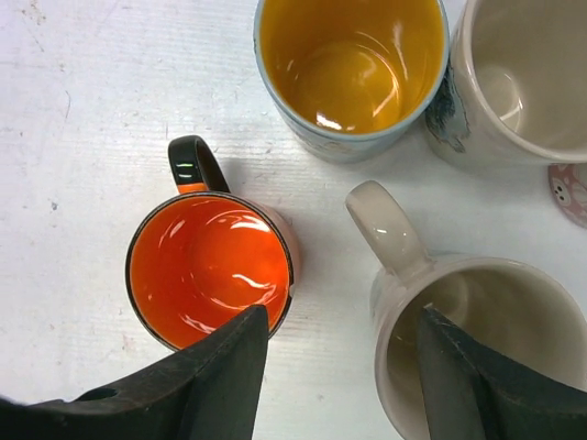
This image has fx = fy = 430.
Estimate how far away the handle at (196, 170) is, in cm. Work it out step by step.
Real size ≈ 3.1 cm
Opposite edges: (182, 137), (204, 190)
Size in pixels = √((204 − 182)² + (190 − 137)²) = 57 px
Depth = focal length × real size / size in pixels = 430 × 3.1 / 57 = 23.4 cm
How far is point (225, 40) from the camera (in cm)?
28.9
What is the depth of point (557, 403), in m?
0.067
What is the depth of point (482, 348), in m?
0.104
